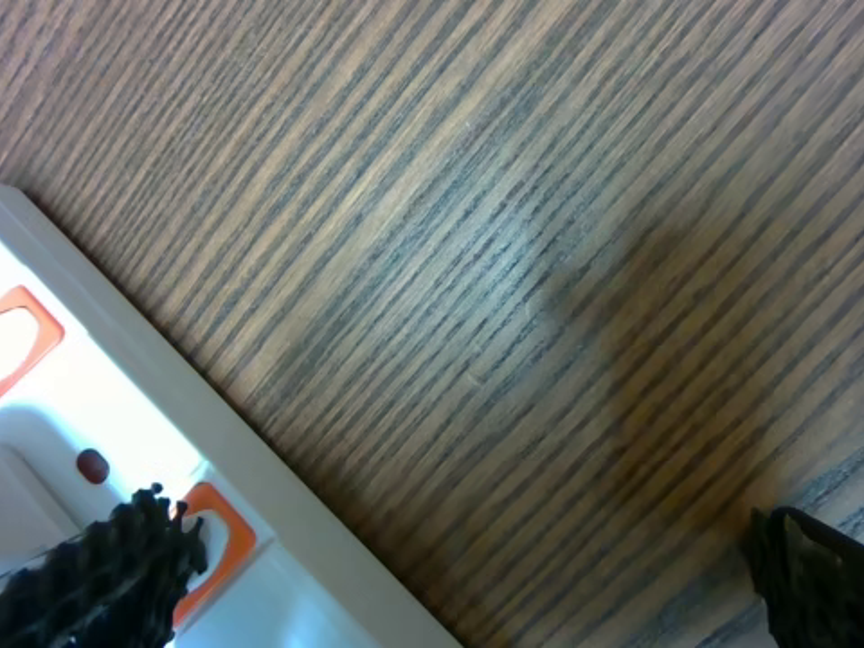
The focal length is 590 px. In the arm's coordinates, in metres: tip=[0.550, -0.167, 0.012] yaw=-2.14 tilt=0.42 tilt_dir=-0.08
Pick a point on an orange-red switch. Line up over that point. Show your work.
Orange-red switch: at (213, 528)
Going straight down, the gripper lands at: (502, 491)
Gap right in the image: about -0.049 m
Gap up in the image: about -0.004 m
Image right, in the arm's axes = (cos(yaw), sin(yaw)) = (cos(-2.14), sin(-2.14)) = (-0.539, -0.842)
Image up, in the arm's axes = (-sin(yaw), cos(yaw)) = (0.842, -0.539)
Move = gap right * image right + gap up * image up = -0.049 * (-0.539, -0.842) + (-0.004) * (0.842, -0.539) = (0.023, 0.043) m
Target = tip + move = (0.550, -0.167) + (0.023, 0.043) = (0.573, -0.124) m
Length of the move = sqrt(0.023^2 + 0.043^2) = 0.049 m
Lined up already (within 0.02 m)? 0.049 >= 0.02, so no
